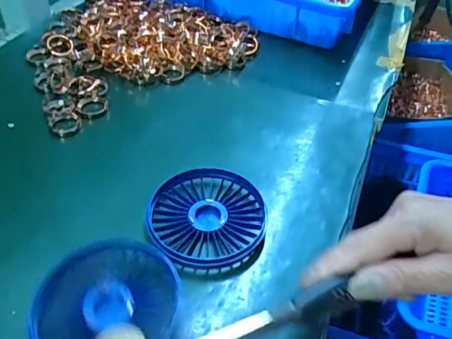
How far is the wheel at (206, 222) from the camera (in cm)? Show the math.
Edges: (145, 221), (266, 221)
Real span ≈ 9.0 cm
Span in the image = 266 - 145 = 121 px
Focal length ≈ 460 px
Distance from the camera = focal length × real span / span in the image = 460 × 9.0 / 121 = 34.2 cm
